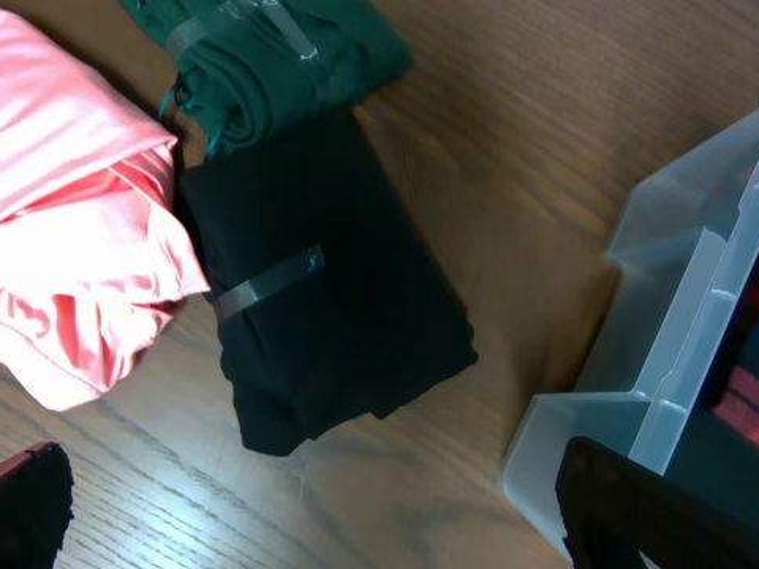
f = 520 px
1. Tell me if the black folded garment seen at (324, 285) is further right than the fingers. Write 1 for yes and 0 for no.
1
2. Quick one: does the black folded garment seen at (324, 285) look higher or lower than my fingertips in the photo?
higher
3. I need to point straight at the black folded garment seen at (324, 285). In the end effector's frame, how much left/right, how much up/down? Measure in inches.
right by 0.5 inches, then down by 2.0 inches
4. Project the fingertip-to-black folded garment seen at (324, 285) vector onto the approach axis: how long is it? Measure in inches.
7.2 inches
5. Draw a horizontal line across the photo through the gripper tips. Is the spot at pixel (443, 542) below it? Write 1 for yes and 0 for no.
1
